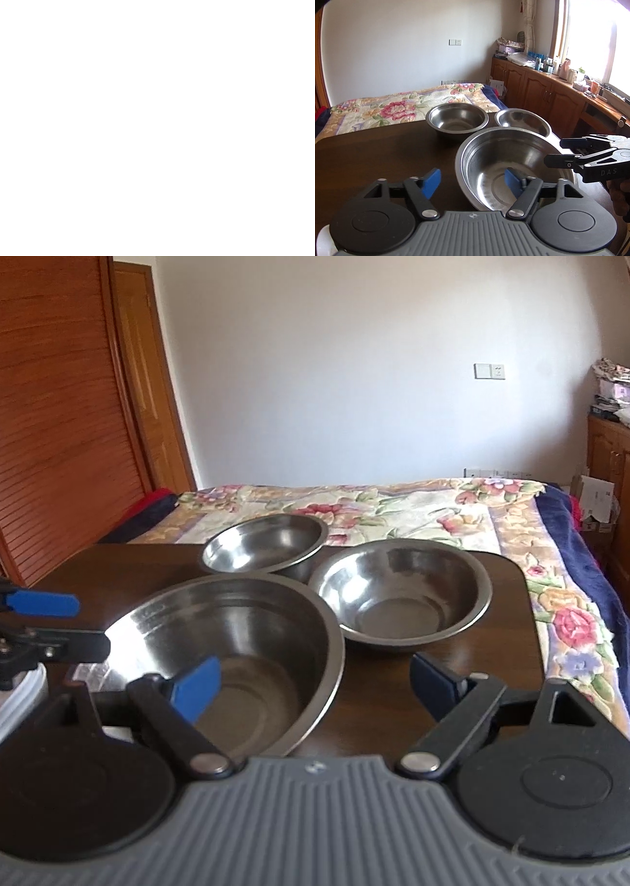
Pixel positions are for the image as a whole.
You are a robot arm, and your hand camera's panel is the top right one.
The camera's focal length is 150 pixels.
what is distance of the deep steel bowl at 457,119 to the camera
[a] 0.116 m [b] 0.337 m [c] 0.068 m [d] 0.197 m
[b] 0.337 m
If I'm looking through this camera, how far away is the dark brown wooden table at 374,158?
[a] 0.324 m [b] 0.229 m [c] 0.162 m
[b] 0.229 m
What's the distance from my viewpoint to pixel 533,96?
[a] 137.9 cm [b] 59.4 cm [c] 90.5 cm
[a] 137.9 cm
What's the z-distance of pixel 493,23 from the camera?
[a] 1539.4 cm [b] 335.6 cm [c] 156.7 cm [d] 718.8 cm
[c] 156.7 cm
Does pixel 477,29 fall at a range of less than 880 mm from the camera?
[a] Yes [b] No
[b] No
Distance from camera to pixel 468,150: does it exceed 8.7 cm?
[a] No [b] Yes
[b] Yes
